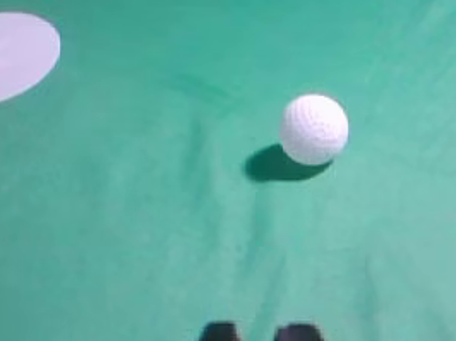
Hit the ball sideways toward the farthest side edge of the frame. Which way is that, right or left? Left
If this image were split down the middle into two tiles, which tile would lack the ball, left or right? Left
